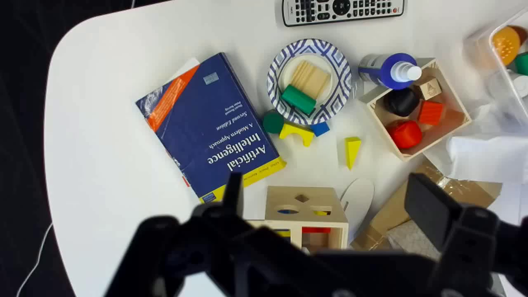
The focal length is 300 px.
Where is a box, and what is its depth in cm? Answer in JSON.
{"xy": [307, 204], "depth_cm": 56.3}
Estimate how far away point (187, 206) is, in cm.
65.3
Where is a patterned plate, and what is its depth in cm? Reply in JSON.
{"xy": [345, 78], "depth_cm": 54.3}
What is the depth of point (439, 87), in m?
0.531
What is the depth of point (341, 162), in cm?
61.5
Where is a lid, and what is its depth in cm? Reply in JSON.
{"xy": [296, 234], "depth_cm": 51.8}
